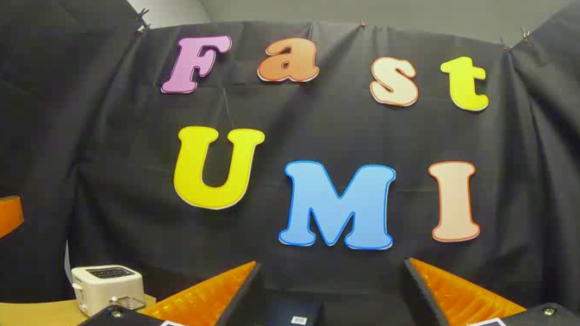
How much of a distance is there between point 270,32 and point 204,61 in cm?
31.3

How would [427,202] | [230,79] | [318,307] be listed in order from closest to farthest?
[318,307]
[427,202]
[230,79]

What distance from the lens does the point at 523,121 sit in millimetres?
735

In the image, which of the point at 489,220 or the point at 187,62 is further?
the point at 187,62

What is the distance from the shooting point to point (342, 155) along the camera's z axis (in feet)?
2.825

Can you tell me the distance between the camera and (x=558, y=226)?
53.9 cm

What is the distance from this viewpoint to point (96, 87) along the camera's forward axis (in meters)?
0.944

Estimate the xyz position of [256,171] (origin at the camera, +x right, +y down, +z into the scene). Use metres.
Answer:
(-0.109, 0.031, 0.893)

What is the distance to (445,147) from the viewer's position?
80.5 centimetres

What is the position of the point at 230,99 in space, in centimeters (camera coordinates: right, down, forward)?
(-22.7, -26.3, 99.5)

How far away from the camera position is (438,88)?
0.878 metres

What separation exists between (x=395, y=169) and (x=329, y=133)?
0.250 metres

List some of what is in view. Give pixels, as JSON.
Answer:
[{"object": "bench", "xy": [34, 320]}]

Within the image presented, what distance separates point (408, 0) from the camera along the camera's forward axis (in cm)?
189.8

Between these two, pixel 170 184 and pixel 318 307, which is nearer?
pixel 318 307

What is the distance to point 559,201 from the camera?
55.5cm

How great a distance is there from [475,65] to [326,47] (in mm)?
629

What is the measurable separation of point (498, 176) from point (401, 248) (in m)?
0.435
